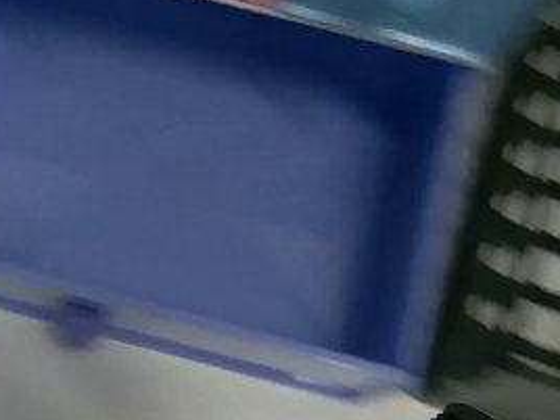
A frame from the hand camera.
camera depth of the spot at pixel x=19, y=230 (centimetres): 32.9
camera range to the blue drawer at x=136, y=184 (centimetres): 34.2
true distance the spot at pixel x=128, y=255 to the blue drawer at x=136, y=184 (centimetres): 3.1
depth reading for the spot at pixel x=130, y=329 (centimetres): 30.6
